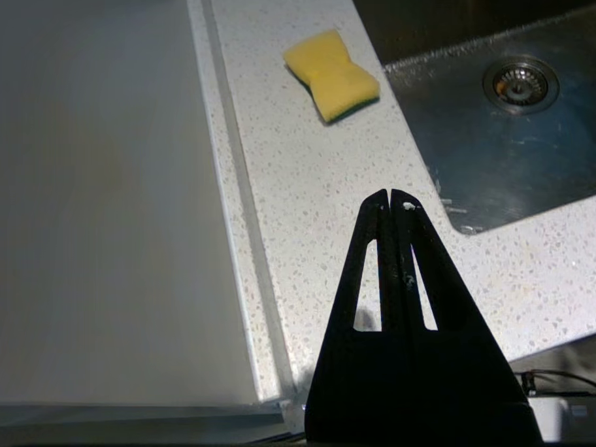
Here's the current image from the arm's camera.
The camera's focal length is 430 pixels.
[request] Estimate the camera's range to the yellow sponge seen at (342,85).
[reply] 0.386 metres
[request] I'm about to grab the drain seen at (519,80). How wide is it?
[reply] 0.115 metres
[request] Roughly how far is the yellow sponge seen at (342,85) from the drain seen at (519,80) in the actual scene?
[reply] 0.411 metres
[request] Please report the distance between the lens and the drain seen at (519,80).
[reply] 0.678 metres
